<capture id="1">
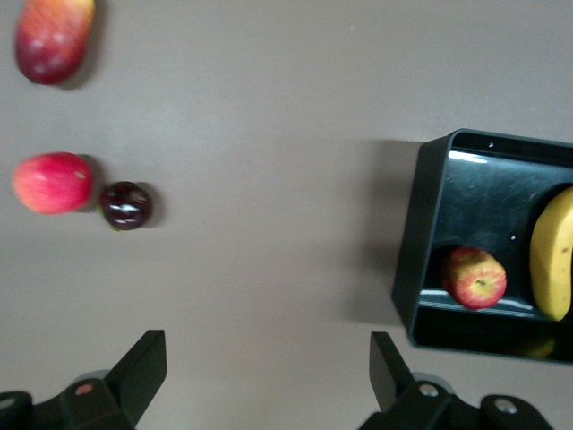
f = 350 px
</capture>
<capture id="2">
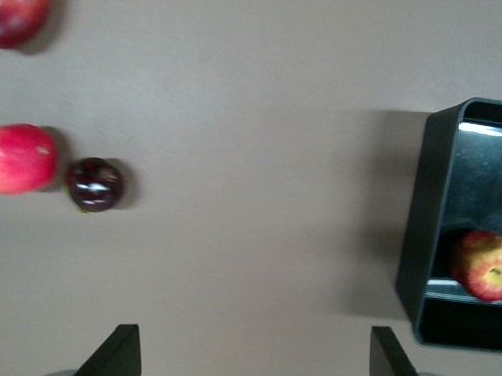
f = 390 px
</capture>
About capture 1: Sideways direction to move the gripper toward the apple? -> right
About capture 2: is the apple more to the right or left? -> right
